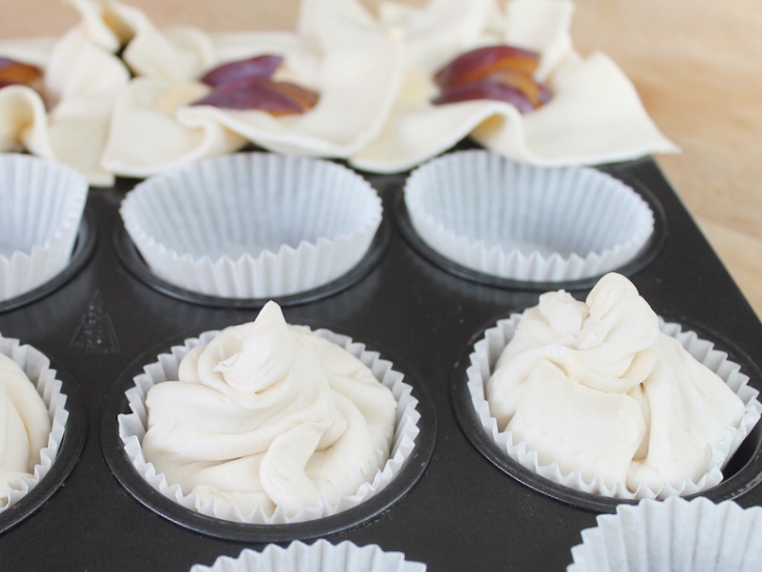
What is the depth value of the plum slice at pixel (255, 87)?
44.7 centimetres, roughly.
